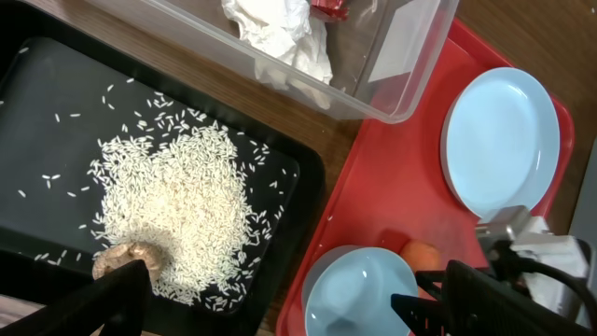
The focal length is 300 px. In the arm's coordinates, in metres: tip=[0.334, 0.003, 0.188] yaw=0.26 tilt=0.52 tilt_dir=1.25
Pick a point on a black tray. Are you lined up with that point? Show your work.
Black tray: at (38, 103)
Spot straight below the gripper: (234, 198)
Gap right in the image ≈ -0.151 m
Gap up in the image ≈ 0.078 m
Image right, in the arm's axes = (cos(yaw), sin(yaw)) = (cos(0.26), sin(0.26)) = (0.966, 0.257)
Image up, in the arm's axes = (-sin(yaw), cos(yaw)) = (-0.257, 0.966)
Move = gap right × image right + gap up × image up = -0.151 × (0.966, 0.257) + 0.078 × (-0.257, 0.966) = (-0.166, 0.037) m
New position = tip + move = (0.334, 0.003) + (-0.166, 0.037) = (0.168, 0.040) m
Distance to move = √((-0.166)² + 0.037²) = 0.170 m
Lined up (within 0.02 m)? 0.170 ≥ 0.02, so no
